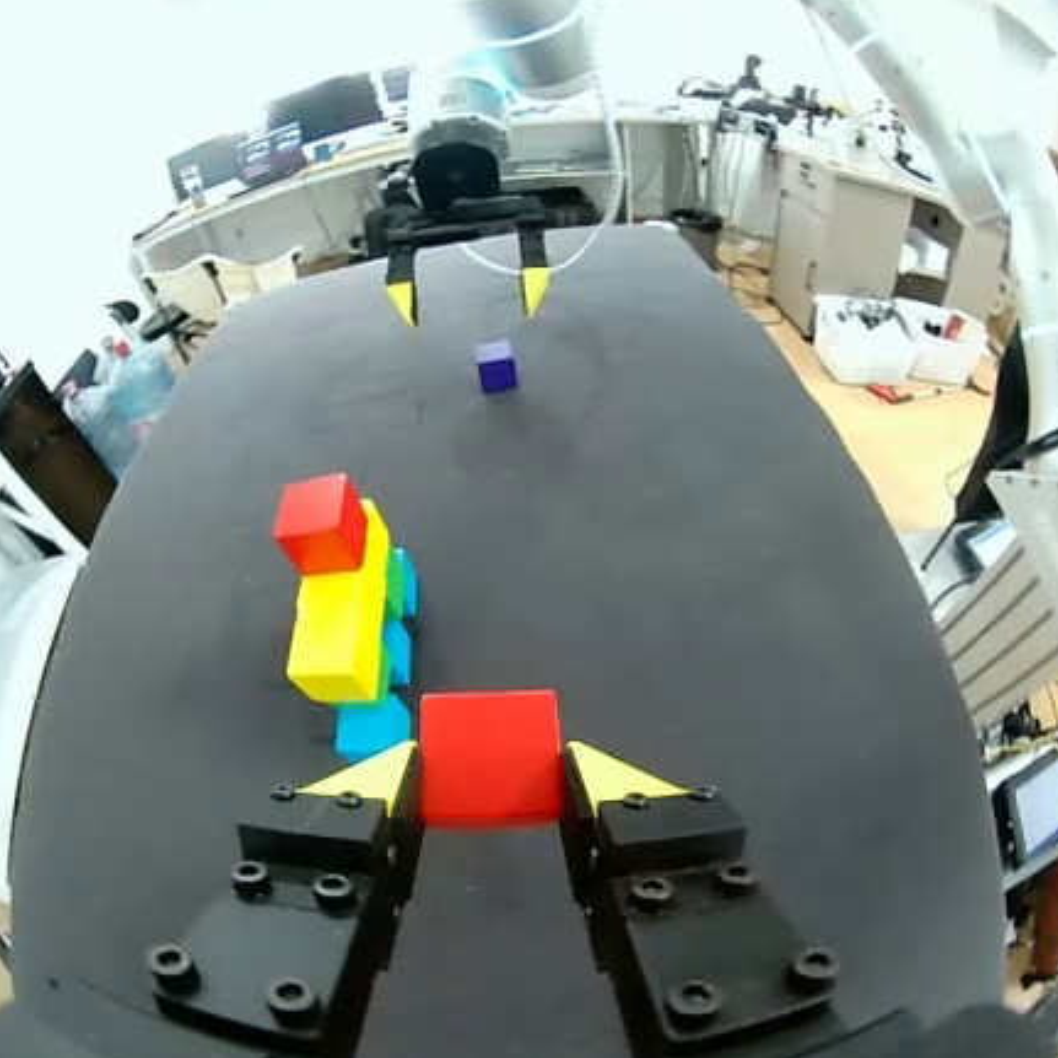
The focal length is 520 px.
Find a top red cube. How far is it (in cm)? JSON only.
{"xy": [322, 524], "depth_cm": 19.8}
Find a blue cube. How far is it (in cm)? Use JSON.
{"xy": [371, 727], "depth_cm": 23.6}
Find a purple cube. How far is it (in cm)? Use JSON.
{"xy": [497, 364], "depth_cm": 40.2}
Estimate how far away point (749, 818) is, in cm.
20.9
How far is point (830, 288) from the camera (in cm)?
143.3
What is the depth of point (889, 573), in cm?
26.9
